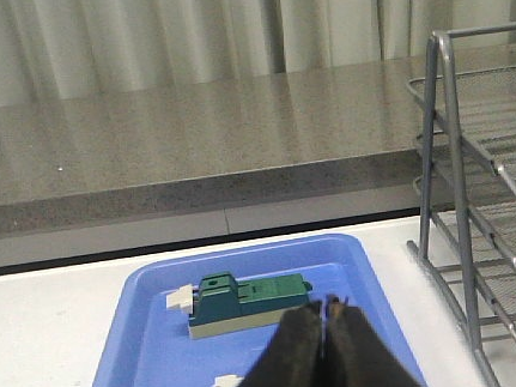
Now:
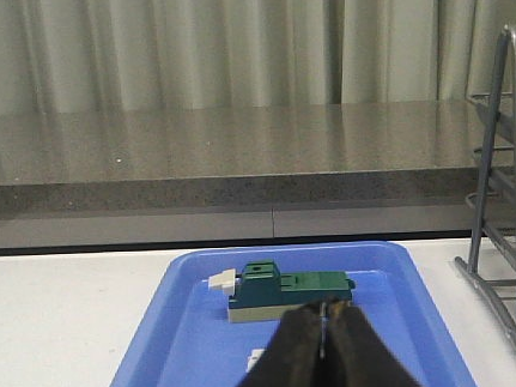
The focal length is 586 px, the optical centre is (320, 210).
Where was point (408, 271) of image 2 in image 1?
[362, 266]
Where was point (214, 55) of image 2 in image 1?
[149, 33]
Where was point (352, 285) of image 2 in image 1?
[309, 287]
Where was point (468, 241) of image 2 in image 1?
[420, 219]
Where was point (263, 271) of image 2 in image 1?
[220, 285]
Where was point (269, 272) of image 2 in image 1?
[226, 286]
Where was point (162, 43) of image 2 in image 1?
[91, 25]
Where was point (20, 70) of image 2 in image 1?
out of view
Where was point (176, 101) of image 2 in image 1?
[115, 84]
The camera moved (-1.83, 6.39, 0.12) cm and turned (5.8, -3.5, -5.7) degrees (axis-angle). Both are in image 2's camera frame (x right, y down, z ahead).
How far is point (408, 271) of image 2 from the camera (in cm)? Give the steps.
Same point in image 1: (362, 266)
Lens distortion: small
Without the rotation = (362, 266) rotated by (-5.8, 3.5, 5.7) degrees = (390, 333)
Parallax in y = 333 - 271 = 62 px
Pixels from centre = 333 - 210 = 123 px
Depth = (focal length × move down - pixels from centre × move ahead) / parallax = (586 × 6.39 - 123 × 0.12) / 62 = (3744.54 - 14.76) / 62 = 3729.78 / 62 = 60.2 cm
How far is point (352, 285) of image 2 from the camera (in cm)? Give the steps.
Same point in image 1: (309, 287)
Lens distortion: small
Without the rotation = (309, 287) rotated by (-5.8, 3.5, 5.7) degrees = (334, 349)
Parallax in y = 349 - 285 = 64 px
Pixels from centre = 349 - 210 = 139 px
Depth = (focal length × move down - pixels from centre × move ahead) / parallax = (586 × 6.39 - 139 × 0.12) / 64 = (3744.54 - 16.68) / 64 = 3727.86 / 64 = 58.2 cm
